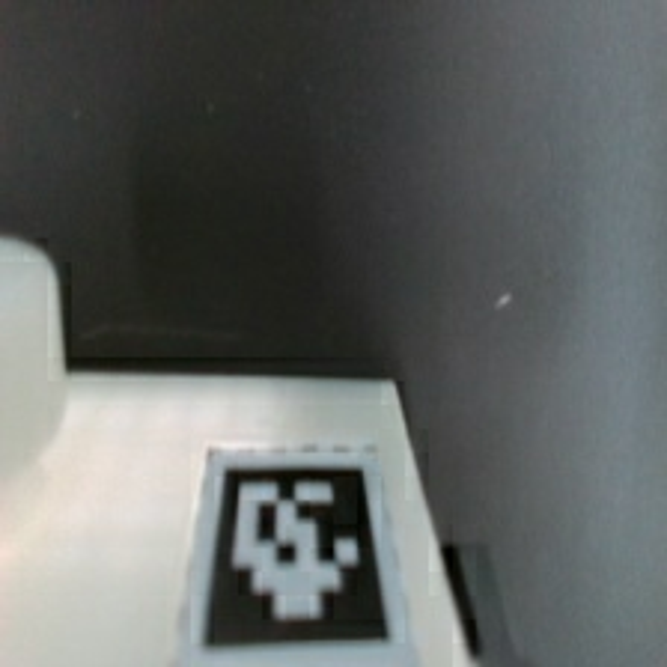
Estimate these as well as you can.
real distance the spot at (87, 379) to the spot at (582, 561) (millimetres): 96
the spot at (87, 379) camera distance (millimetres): 79
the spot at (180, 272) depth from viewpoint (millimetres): 76
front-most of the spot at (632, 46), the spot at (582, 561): spot at (632, 46)
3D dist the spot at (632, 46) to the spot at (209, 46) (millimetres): 66
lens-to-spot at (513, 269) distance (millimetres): 81
